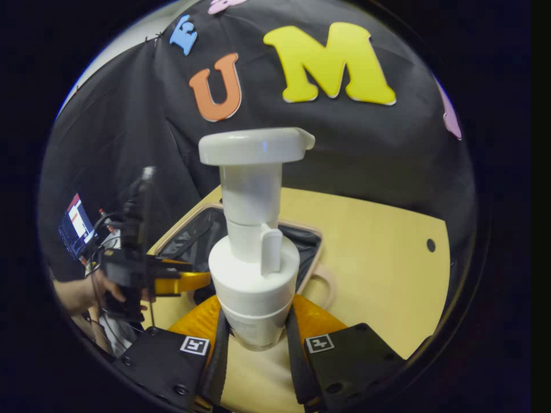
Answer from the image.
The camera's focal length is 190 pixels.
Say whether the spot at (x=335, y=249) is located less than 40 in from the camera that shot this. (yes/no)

Yes.

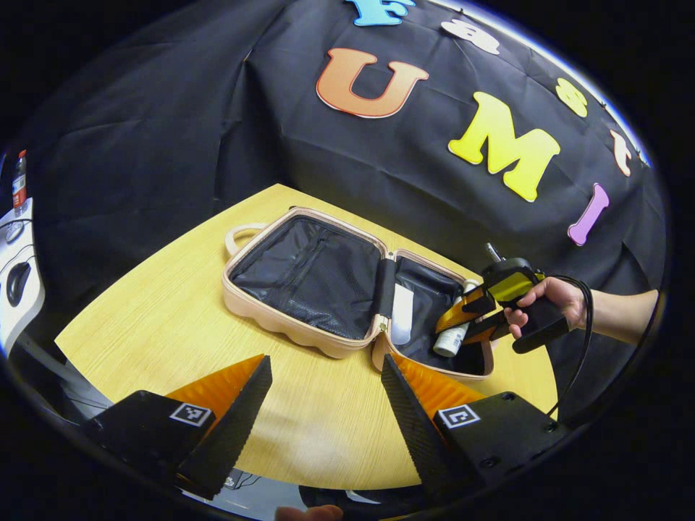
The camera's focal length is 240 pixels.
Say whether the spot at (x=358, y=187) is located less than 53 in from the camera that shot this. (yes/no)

Yes.

